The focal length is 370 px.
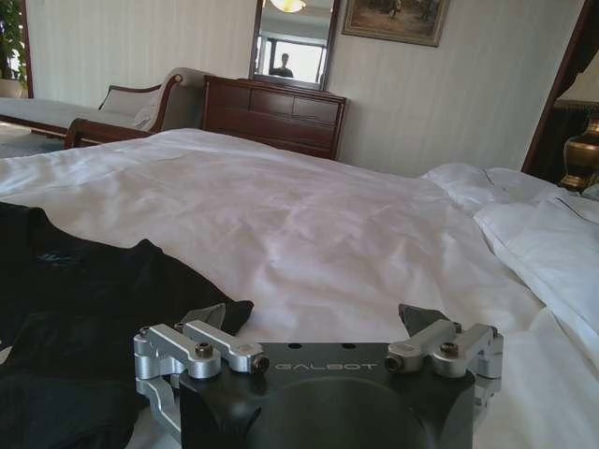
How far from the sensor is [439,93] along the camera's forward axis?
304.2 cm

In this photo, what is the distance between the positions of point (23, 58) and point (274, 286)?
15.491ft

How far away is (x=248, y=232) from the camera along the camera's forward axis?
598mm

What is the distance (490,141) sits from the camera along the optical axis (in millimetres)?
3070

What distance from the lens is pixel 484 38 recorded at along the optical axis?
2.864 meters

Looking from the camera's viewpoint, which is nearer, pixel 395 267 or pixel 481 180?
pixel 395 267

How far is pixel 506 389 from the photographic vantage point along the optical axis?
339mm

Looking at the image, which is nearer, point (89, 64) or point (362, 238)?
point (362, 238)

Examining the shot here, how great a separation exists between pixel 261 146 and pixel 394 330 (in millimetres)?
1079

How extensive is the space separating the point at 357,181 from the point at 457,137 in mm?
2423

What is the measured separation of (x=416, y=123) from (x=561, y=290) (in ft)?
9.613

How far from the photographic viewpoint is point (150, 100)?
3164 mm

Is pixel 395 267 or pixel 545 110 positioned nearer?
pixel 395 267

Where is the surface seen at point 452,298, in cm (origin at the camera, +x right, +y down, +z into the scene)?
(21.5, 9.8, 49.9)

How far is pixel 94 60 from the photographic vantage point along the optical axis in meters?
3.546

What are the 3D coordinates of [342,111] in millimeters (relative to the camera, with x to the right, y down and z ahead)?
(359, -883, 2796)

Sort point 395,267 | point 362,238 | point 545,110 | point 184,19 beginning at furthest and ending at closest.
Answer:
point 184,19
point 545,110
point 362,238
point 395,267

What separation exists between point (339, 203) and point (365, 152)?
2.658 m

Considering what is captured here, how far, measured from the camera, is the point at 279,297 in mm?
447

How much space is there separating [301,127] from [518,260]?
8.036 ft

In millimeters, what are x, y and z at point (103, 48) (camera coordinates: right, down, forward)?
(-1842, -1725, 3492)

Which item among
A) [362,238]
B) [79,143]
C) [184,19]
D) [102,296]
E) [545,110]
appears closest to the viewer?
[102,296]

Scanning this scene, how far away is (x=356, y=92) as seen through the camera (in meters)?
3.173
